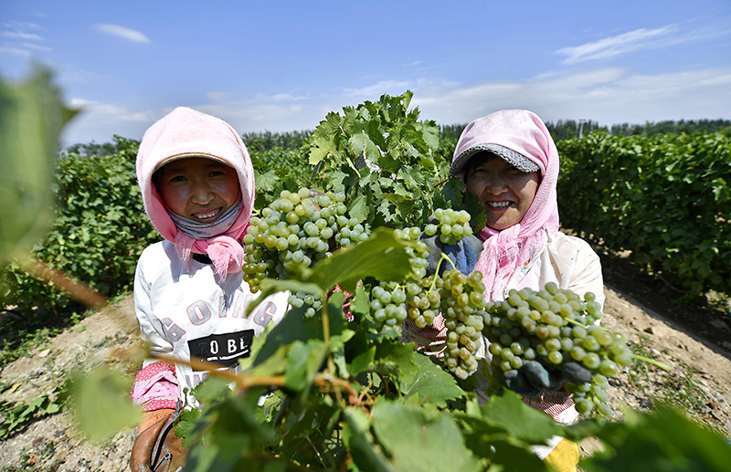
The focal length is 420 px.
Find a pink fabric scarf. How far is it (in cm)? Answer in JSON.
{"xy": [542, 204], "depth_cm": 94.1}
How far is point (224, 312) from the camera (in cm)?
101.7
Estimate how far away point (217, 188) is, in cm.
98.2
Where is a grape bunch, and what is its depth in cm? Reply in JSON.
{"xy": [557, 340], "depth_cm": 54.8}
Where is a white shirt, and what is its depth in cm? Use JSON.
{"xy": [196, 312], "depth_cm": 100.2}
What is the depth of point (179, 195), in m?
0.973
